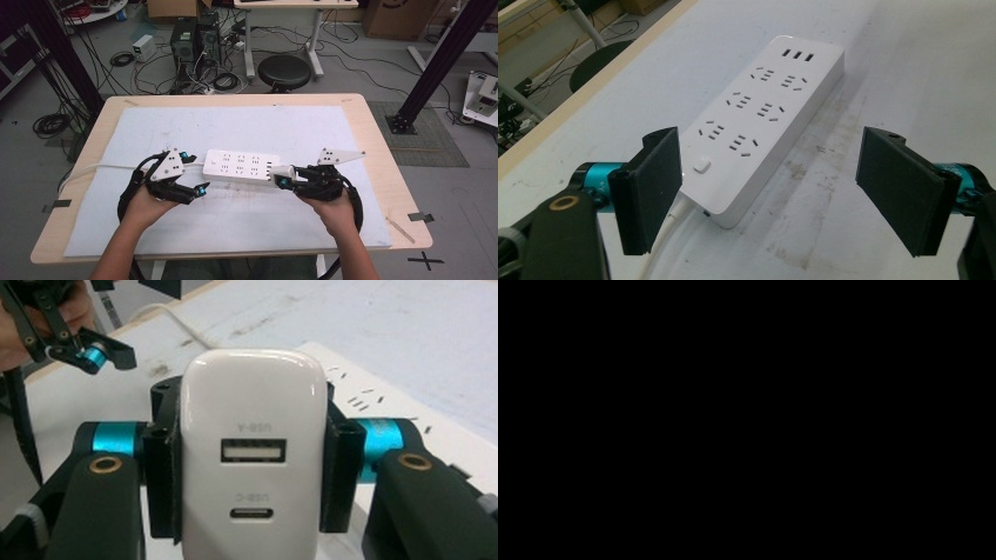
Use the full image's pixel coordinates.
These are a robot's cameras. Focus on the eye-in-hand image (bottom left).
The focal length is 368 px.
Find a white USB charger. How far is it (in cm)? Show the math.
Position in the image: (252, 461)
Edges: (181, 466), (321, 466)
Size in the image = 321 - 181 = 140 px
Real size ≈ 3.5 cm
Depth = focal length * real size / size in the image = 368 * 3.5 / 140 = 9.2 cm
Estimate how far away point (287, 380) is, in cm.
8.6
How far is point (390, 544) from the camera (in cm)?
7.5
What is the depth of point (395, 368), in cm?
32.6
